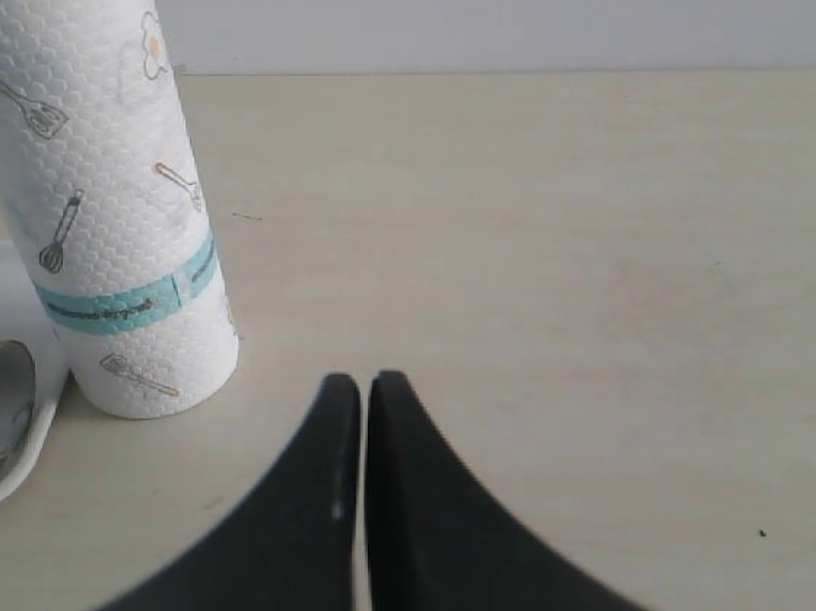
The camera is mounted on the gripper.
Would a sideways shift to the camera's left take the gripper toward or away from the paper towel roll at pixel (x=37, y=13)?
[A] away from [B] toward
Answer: B
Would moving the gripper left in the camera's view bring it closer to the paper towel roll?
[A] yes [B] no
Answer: A
